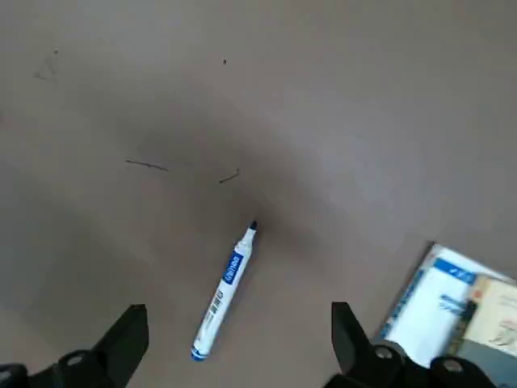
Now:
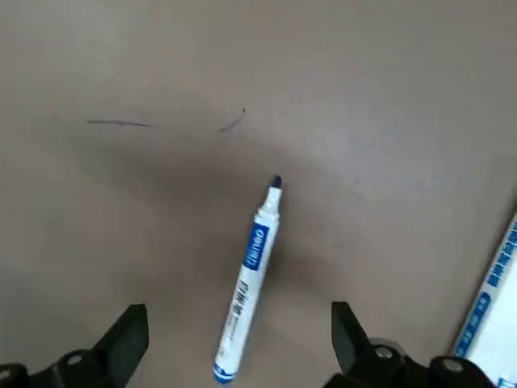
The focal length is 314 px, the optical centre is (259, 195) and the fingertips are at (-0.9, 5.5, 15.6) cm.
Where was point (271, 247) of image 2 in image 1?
[244, 269]
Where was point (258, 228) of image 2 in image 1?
[235, 255]
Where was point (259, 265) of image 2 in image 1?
[233, 281]
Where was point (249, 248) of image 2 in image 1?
[227, 268]
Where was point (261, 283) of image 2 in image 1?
[233, 293]
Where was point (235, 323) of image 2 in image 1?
[211, 319]
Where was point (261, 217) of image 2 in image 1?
[238, 247]
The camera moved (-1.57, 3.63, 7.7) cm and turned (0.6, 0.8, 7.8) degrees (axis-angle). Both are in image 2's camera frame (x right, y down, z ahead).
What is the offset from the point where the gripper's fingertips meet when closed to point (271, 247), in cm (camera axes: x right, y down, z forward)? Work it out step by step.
Match in image 1: (244, 269)
Lens distortion: small
With the camera's turn undone = (244, 269) rotated by (-0.6, -0.8, -7.8) degrees = (250, 274)
Disparity in y = 274 - 247 = 27 px
Pixels from centre = 274 - 195 = 79 px
Depth = (focal length * move down - pixels from centre * move ahead) / disparity = (314 * 3.63 - 79 * 7.7) / 27 = (1139.82 - 608.3) / 27 = 531.52 / 27 = 19.7 cm
Right of the camera = (x - centre x) * depth / focal length = (271 - 259) * 19.7 / 314 = 0.8 cm
Down from the camera = (y - centre y) * depth / focal length = (247 - 195) * 19.7 / 314 = 3.3 cm
From the fingertips = (right, down, depth) - fingertips = (0.8, 3.3, 19.7) - (-0.9, 5.5, 15.6) = (1.7, -2.2, 4.1) cm
Would closing now pinch that exact spot? no
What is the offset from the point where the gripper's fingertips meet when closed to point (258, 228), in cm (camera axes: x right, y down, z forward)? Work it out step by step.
Match in image 1: (235, 255)
Lens distortion: small
With the camera's turn undone = (235, 255) rotated by (-0.6, -0.8, -7.8) degrees = (239, 261)
Disparity in y = 261 - 228 = 33 px
Pixels from centre = 261 - 195 = 66 px
Depth = (focal length * move down - pixels from centre * move ahead) / disparity = (314 * 3.63 - 66 * 7.7) / 33 = (1139.82 - 508.2) / 33 = 631.62 / 33 = 19.1 cm
Right of the camera = (x - centre x) * depth / focal length = (258 - 259) * 19.1 / 314 = -0.1 cm
Down from the camera = (y - centre y) * depth / focal length = (228 - 195) * 19.1 / 314 = 2.0 cm
From the fingertips = (right, down, depth) - fingertips = (-0.1, 2.0, 19.1) - (-0.9, 5.5, 15.6) = (0.8, -3.5, 3.5) cm
Would closing now pinch that exact spot? no
